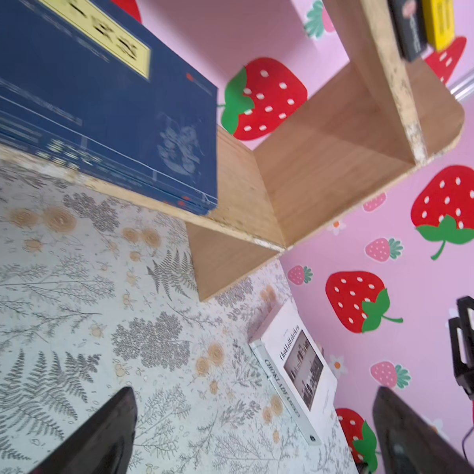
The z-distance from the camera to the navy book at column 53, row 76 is 16.4 cm.
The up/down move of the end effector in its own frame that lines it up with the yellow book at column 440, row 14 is 13.7 cm up.
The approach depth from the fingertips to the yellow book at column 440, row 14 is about 14.9 cm.
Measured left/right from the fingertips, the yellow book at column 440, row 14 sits 11.8 cm right.
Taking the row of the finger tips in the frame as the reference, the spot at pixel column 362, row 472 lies below it.
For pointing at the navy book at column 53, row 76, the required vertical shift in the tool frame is up.
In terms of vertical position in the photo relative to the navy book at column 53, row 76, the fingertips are further down.
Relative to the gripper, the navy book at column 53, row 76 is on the left.
